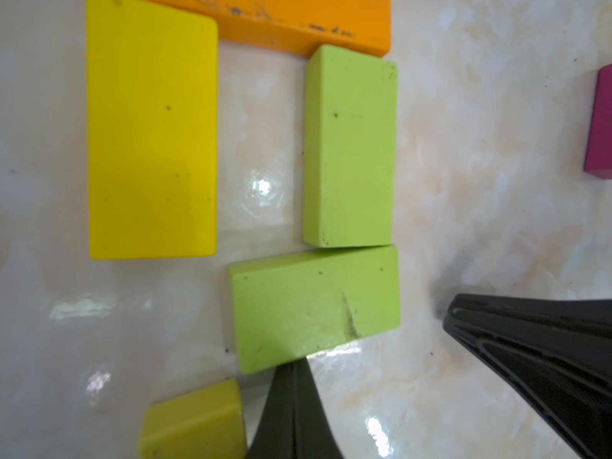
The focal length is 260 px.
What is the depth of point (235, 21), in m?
0.072
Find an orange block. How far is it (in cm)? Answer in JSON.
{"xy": [290, 26], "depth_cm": 7.6}
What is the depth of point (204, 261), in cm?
8.6
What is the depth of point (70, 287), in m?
0.073
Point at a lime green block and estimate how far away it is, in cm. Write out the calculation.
Location: (349, 78)
Endpoints: (304, 145), (394, 147)
Apparent size = √((394 - 304)² + (147 - 145)²) = 90 px
Physical size ≈ 3.1 cm
Distance from the camera = focal length × physical size / apparent size = 260 × 3.1 / 90 = 9.0 cm
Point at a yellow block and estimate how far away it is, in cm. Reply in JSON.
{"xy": [153, 45], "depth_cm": 6.4}
